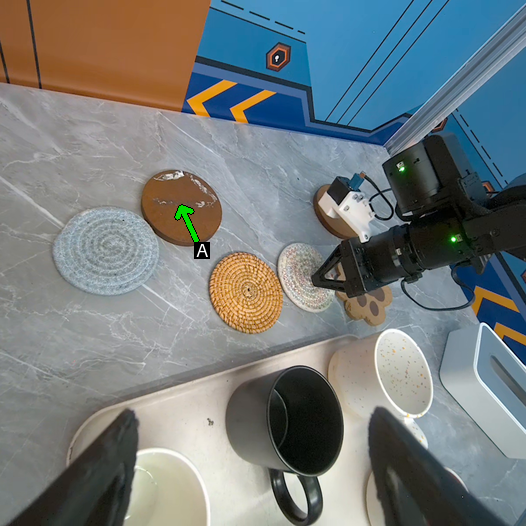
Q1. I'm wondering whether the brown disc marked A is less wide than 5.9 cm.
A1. No

